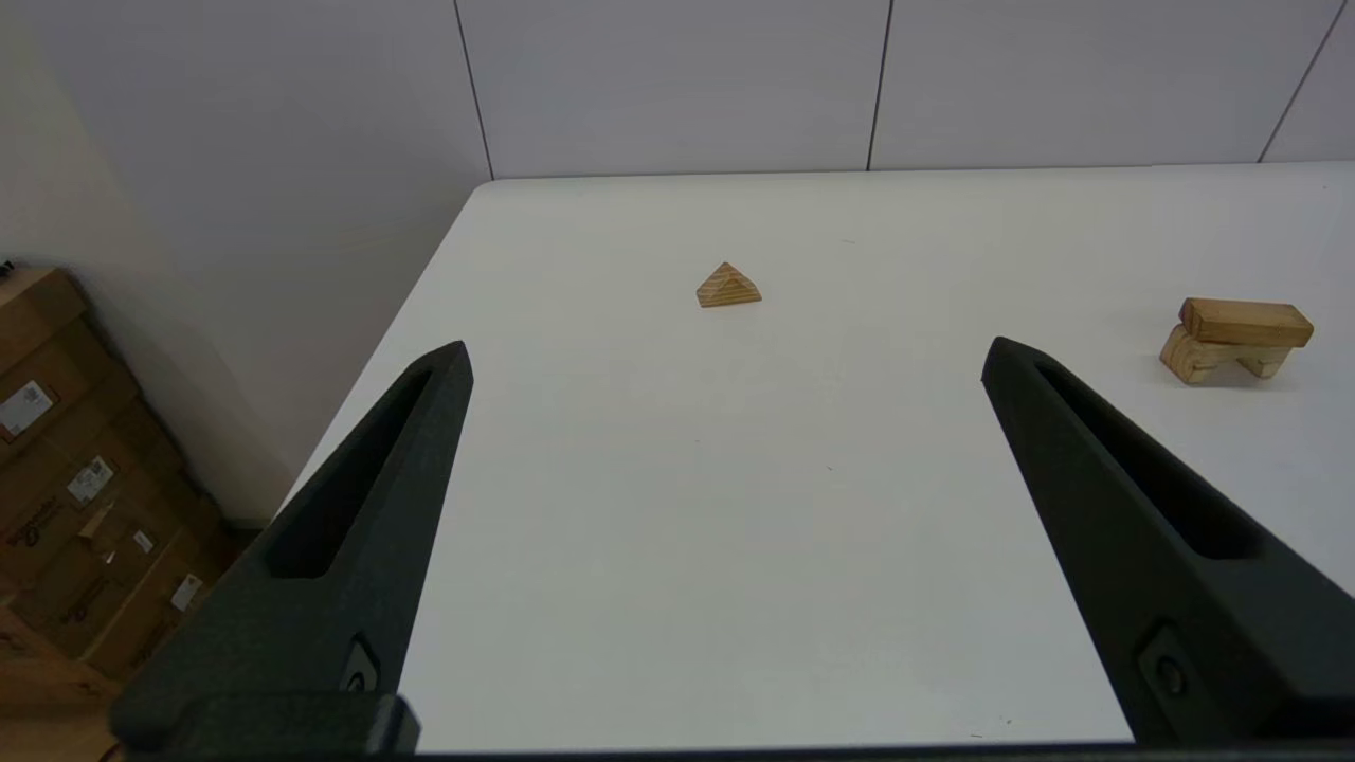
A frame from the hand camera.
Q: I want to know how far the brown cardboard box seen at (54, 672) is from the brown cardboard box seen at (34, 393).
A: 16.1 inches
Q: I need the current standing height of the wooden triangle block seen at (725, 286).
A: 0.6 inches
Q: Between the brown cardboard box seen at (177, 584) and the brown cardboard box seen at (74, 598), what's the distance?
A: 7.6 inches
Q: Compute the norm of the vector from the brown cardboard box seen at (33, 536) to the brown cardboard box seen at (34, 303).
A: 11.6 inches
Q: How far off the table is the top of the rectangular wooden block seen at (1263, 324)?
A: 1.9 inches
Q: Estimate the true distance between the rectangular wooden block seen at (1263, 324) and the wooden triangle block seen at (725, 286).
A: 13.6 inches
